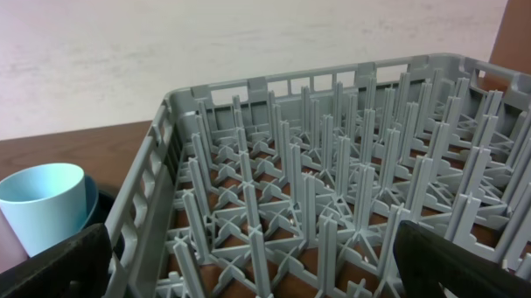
Could the fingertips reach the large grey plastic dishwasher rack at (343, 160) only by traveling more than 100 mm in a straight line?
[A] No [B] Yes
-> B
Looking at this photo, which direction (right or left) should the gripper shift to avoid the light blue cup?
[A] left [B] right
-> B
